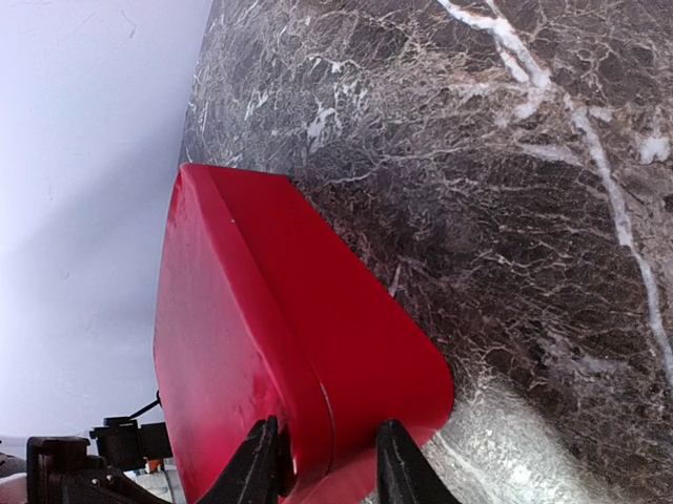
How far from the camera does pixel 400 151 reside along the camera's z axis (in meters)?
0.140

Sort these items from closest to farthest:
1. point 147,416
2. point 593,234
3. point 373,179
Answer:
point 593,234 → point 373,179 → point 147,416

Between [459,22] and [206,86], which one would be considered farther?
[206,86]

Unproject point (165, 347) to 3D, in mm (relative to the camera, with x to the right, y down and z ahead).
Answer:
(-112, 66, 229)

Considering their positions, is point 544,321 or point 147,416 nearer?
point 544,321

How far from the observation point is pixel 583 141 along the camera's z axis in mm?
80

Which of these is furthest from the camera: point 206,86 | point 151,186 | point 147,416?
point 147,416

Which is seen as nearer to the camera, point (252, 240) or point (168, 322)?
point (252, 240)

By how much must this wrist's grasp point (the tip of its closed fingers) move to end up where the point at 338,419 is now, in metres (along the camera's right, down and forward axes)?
(0.003, -0.008, -0.006)

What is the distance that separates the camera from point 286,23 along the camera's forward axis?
0.228 metres

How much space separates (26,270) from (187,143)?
37.1 cm

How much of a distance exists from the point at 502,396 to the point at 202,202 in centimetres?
14.4

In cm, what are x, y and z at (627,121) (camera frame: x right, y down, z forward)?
(8.0, -3.5, 6.8)

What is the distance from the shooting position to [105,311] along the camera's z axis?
57.4 cm

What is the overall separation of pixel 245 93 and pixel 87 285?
0.478 meters

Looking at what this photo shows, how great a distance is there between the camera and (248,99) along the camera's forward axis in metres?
0.280

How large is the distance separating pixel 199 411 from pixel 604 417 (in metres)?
0.165

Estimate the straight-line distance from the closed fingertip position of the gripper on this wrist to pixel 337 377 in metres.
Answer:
0.018

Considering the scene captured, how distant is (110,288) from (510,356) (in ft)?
2.118

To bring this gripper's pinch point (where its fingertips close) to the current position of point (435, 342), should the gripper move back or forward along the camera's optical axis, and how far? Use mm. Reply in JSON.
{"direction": "forward", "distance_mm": 31}

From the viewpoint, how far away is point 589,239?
0.080 metres

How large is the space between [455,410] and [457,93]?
0.113 metres

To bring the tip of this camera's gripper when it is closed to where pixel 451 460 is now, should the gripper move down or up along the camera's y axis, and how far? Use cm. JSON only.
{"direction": "down", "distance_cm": 2.5}

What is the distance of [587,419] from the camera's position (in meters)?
0.075

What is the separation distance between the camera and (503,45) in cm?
9.8

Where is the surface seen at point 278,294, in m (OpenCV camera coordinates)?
(-0.016, 0.014, 0.119)

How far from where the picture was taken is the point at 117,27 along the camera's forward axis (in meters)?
0.421
